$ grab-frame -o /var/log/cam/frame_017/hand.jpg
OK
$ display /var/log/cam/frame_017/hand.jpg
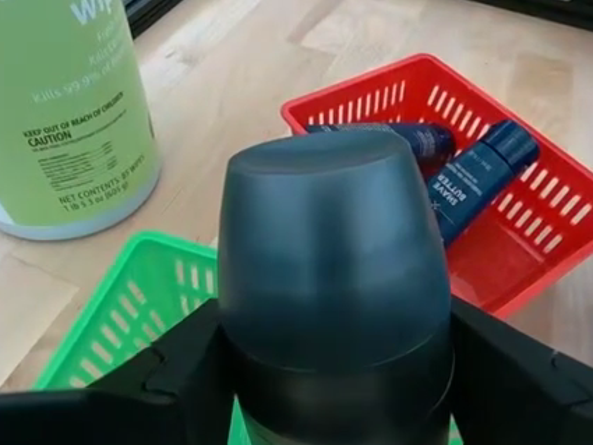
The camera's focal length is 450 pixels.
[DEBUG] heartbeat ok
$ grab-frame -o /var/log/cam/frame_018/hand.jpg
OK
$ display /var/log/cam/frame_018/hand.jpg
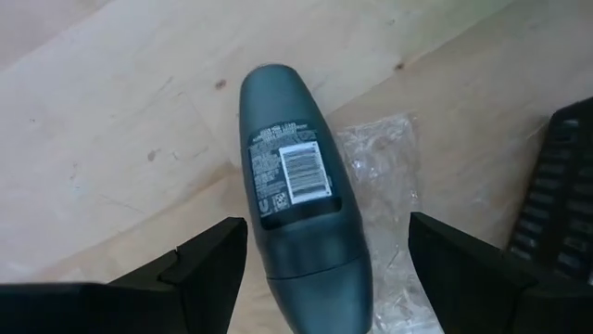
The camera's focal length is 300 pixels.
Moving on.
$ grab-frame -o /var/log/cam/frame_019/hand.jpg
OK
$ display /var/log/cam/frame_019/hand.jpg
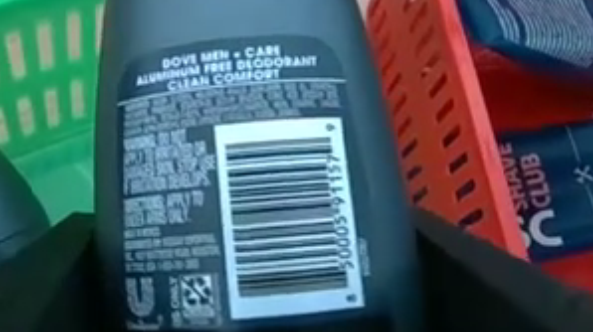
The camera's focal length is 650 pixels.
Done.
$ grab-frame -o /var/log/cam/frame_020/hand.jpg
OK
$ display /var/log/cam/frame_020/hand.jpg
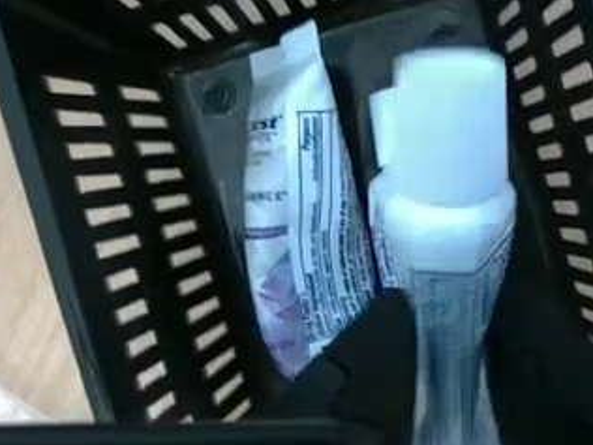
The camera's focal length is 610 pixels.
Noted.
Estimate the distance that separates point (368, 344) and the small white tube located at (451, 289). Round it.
approx 2 centimetres
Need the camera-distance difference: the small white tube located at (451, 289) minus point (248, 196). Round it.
Approximately -7 centimetres.
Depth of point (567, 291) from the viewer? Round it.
It's 15 centimetres away.
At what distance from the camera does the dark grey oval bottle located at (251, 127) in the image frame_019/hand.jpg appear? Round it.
Close to 8 centimetres.
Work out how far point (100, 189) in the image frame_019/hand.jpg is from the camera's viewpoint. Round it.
About 9 centimetres from the camera.
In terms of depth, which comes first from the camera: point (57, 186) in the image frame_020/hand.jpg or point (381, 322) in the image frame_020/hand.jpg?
The closer one is point (381, 322) in the image frame_020/hand.jpg.
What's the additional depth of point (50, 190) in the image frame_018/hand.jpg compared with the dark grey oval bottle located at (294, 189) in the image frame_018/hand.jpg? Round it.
4 centimetres farther.
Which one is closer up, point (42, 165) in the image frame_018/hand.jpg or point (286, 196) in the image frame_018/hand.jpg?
That's point (286, 196) in the image frame_018/hand.jpg.
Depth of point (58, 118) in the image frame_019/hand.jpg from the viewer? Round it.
17 centimetres from the camera.
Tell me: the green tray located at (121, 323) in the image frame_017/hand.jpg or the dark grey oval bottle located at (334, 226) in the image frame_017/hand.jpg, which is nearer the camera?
The dark grey oval bottle, it seems.
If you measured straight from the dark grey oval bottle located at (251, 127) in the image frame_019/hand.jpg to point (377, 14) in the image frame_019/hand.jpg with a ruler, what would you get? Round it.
Approximately 14 centimetres.
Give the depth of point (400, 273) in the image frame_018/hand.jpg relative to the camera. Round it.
Somewhere near 16 centimetres.
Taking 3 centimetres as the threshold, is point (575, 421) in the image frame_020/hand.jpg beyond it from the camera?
Yes.
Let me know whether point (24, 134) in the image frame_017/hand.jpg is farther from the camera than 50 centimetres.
No.
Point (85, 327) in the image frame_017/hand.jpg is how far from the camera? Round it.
Point (85, 327) in the image frame_017/hand.jpg sits about 17 centimetres away.
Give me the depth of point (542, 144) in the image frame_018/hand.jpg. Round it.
Depth: 15 centimetres.
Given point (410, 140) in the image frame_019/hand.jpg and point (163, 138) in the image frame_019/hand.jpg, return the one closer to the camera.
That would be point (163, 138) in the image frame_019/hand.jpg.
